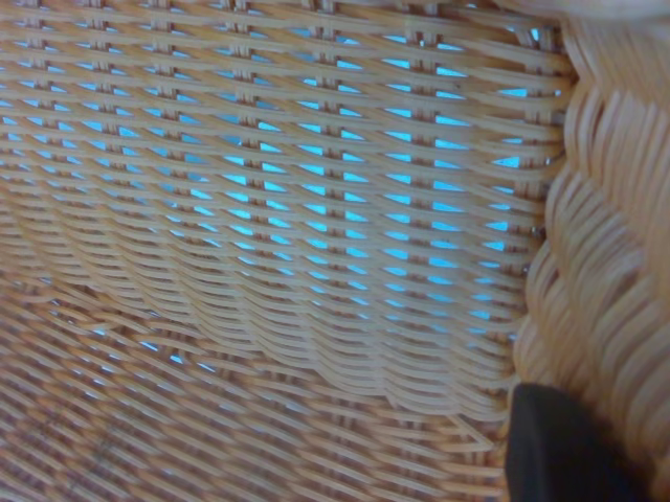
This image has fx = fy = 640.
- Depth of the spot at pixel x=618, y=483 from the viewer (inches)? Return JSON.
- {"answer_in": 3.5}
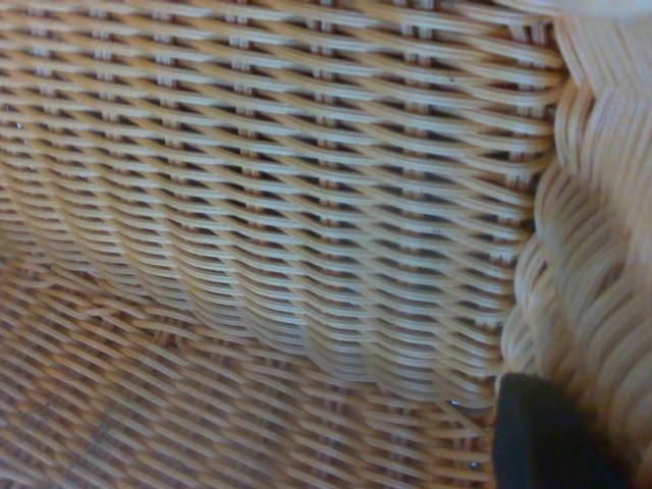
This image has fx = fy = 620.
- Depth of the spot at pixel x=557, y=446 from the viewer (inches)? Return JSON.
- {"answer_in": 3.7}
